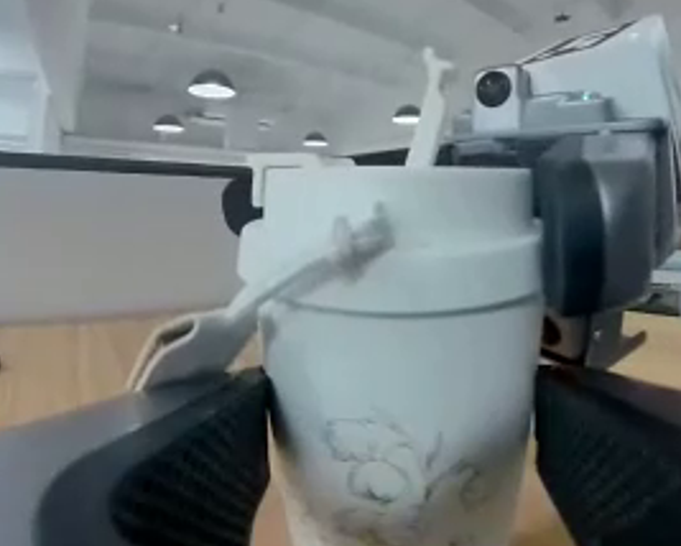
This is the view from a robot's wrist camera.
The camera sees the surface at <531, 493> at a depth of 0.236 m.
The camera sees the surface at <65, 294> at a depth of 0.589 m.
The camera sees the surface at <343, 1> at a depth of 4.418 m.
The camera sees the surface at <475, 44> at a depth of 5.388 m.
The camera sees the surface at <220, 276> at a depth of 0.733 m.
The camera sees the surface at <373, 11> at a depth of 4.647 m.
